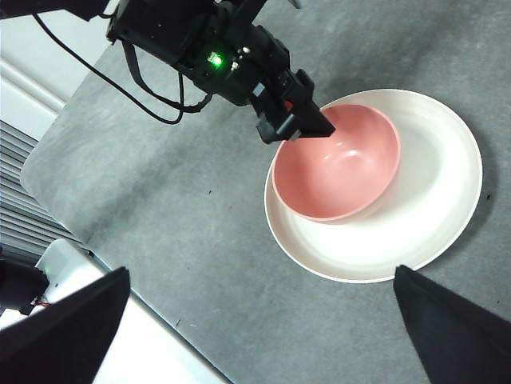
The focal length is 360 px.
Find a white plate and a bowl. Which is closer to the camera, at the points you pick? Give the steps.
White plate: pixel (426, 207), depth ≈ 32.4 cm
Bowl: pixel (330, 178), depth ≈ 38.1 cm
Compare the depths: 32.4 < 38.1
Closer to the camera: white plate
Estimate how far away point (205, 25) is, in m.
0.268
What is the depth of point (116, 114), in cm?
64.4
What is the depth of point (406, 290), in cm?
11.2
